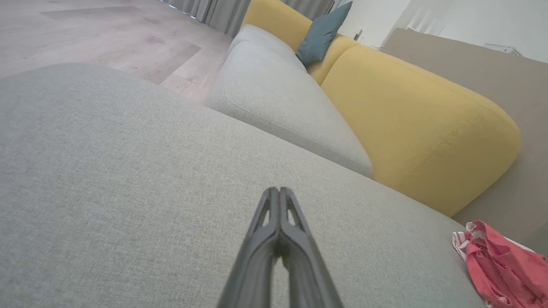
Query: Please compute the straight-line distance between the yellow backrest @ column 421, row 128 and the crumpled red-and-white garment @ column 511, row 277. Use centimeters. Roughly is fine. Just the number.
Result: 49
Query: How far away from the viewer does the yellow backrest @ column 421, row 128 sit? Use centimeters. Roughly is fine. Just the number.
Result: 74
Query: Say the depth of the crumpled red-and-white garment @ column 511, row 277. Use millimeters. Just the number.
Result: 338
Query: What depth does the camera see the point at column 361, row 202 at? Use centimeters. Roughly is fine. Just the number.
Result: 41
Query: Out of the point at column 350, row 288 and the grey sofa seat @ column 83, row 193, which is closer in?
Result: grey sofa seat @ column 83, row 193
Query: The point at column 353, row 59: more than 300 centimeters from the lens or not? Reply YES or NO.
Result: NO
